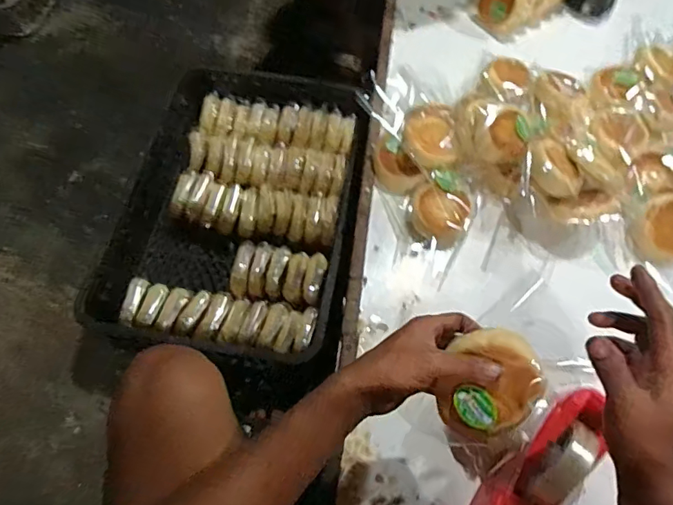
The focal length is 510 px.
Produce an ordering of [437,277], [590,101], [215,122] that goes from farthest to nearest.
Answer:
[215,122], [590,101], [437,277]

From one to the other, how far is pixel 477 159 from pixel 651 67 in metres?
0.399

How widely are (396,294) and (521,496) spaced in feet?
0.940

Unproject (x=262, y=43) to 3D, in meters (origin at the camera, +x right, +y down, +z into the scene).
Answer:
(-0.197, -0.559, 1.367)

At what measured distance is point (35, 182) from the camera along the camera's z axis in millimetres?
1161

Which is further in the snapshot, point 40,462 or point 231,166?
point 231,166

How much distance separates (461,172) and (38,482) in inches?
33.94

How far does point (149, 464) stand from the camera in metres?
0.441

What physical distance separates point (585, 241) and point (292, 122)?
0.629 m

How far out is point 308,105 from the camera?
1.104m

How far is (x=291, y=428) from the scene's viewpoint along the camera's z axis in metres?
0.421

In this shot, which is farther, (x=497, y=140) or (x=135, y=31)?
(x=135, y=31)

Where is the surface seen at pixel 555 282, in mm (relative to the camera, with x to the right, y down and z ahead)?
(312, 43, 727)

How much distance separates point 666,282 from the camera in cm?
73.8

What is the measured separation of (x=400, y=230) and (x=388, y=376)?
0.359m

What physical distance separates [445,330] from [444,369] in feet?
0.174

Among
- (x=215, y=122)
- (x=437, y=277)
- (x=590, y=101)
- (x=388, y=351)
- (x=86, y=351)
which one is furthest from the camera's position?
(x=215, y=122)

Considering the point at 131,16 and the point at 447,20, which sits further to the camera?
the point at 131,16

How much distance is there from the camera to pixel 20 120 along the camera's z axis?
1.312 meters

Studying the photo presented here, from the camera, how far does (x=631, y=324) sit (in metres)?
0.437

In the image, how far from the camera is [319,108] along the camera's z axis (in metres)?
1.102

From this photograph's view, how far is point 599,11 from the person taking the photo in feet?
3.250

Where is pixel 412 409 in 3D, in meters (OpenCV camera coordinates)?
(0.095, 0.198, 0.643)
